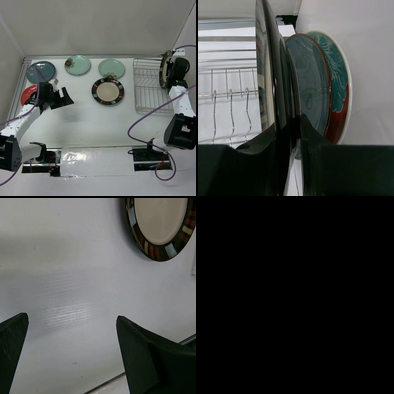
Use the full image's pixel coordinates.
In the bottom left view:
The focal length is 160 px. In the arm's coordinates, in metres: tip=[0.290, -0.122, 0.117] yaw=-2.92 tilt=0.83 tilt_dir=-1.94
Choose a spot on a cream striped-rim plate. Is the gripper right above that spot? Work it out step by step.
Cream striped-rim plate: pixel (159, 227)
Spot straight below the gripper: (36, 297)
Error right in the image ≈ 0.248 m
Error up in the image ≈ 0.121 m
Image right, in the arm's axes = (cos(yaw), sin(yaw)) = (cos(-2.92), sin(-2.92)) = (-0.976, -0.220)
Image up, in the arm's axes = (-sin(yaw), cos(yaw)) = (0.220, -0.976)
Move = error right * image right + error up * image up = 0.248 * (-0.976, -0.220) + 0.121 * (0.220, -0.976) = (-0.215, -0.173) m
New position = tip + move = (0.290, -0.122) + (-0.215, -0.173) = (0.075, -0.295) m
Distance to move = sqrt((-0.215)^2 + (-0.173)^2) = 0.276 m
Lined up (within 0.02 m)? 0.276 >= 0.02, so no
